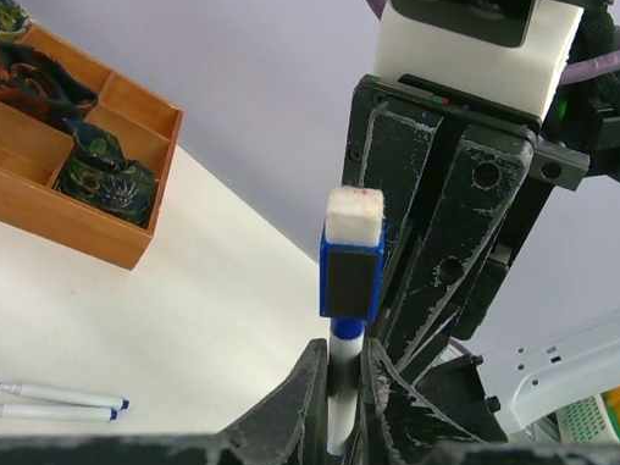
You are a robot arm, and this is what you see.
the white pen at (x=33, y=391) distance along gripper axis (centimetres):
7
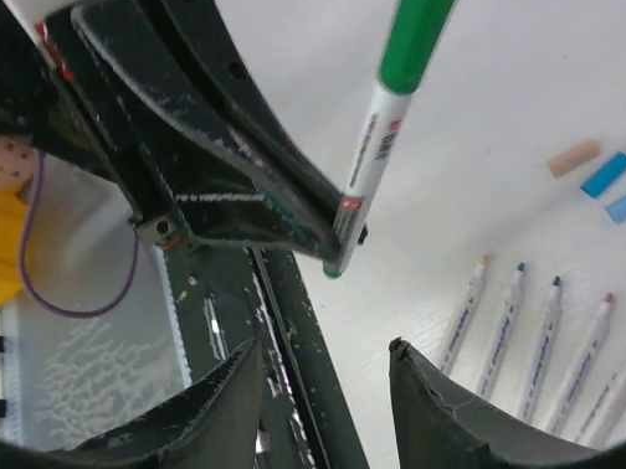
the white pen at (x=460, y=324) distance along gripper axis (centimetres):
12
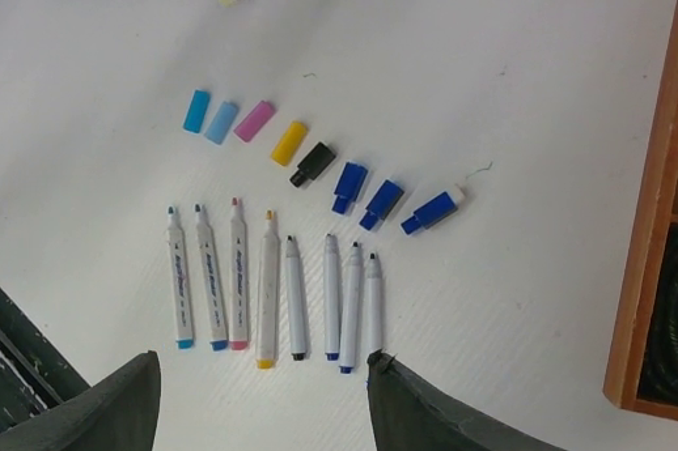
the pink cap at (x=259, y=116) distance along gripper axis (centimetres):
25
